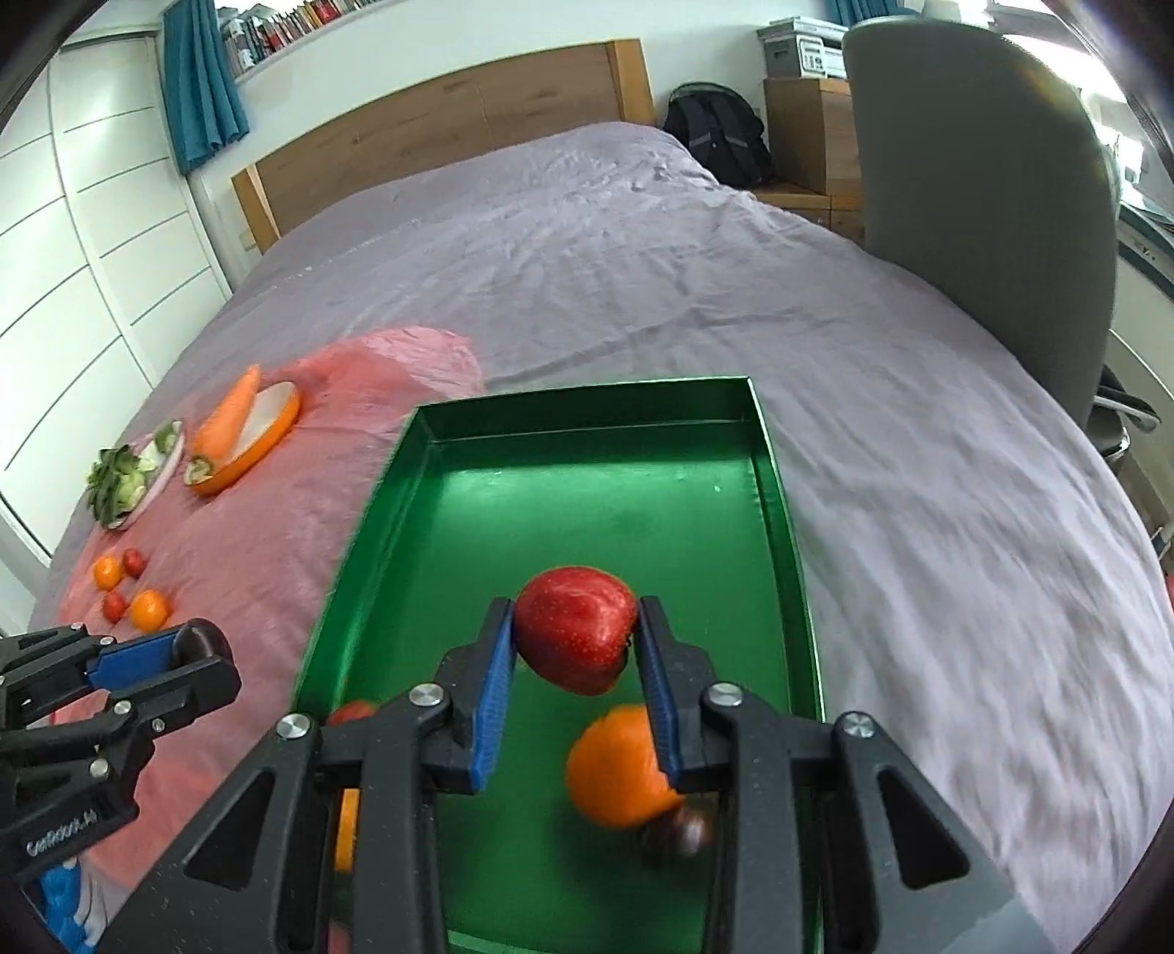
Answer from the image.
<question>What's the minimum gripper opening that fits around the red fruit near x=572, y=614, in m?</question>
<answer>I'd estimate 0.028 meters.</answer>
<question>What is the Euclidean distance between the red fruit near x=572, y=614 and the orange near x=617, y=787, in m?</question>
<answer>Around 0.068 meters.</answer>
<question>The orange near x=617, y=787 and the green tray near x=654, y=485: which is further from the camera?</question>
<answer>The green tray is further.</answer>
